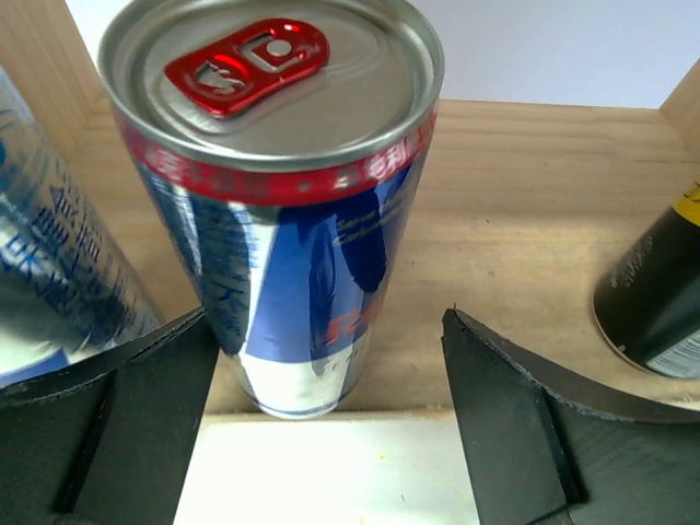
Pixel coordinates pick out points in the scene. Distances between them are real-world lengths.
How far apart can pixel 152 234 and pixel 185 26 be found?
0.493 ft

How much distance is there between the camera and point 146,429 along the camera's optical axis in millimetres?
96

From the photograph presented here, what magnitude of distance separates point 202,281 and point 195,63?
0.041m

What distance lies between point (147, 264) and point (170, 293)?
2.0 cm

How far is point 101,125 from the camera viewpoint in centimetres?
24.2

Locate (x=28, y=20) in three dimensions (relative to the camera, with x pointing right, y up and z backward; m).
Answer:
(-0.146, 0.112, -0.194)

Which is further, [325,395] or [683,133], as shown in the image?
[683,133]

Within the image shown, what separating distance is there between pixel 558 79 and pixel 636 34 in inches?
1.81

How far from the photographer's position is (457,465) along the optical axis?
0.356m

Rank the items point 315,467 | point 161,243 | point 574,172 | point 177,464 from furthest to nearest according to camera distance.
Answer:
point 315,467 → point 574,172 → point 161,243 → point 177,464

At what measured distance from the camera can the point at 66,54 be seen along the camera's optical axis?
22.2 centimetres

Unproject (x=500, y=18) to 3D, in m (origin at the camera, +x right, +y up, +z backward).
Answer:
(0.089, 0.144, -0.247)

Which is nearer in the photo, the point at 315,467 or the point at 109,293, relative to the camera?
the point at 109,293

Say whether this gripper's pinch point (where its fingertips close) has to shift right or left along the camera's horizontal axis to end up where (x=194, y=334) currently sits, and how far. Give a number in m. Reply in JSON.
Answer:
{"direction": "left", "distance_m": 0.039}

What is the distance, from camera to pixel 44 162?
0.088 meters

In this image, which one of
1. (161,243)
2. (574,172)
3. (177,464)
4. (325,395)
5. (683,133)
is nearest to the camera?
(177,464)

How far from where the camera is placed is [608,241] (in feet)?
0.727

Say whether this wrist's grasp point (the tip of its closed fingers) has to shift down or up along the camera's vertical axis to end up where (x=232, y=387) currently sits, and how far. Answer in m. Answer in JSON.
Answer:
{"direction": "down", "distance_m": 0.030}

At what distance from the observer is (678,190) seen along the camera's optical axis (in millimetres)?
246

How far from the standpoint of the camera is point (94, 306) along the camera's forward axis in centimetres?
11.0

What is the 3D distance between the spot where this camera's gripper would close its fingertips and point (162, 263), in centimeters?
9.4

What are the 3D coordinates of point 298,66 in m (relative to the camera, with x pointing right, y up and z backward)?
(-0.008, 0.030, -0.065)

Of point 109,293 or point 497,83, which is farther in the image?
point 497,83

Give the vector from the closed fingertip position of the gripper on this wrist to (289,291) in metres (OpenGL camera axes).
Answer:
(-0.005, 0.013, 0.067)

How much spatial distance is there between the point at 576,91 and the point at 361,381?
0.799 feet

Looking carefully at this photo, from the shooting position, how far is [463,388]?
0.123 metres
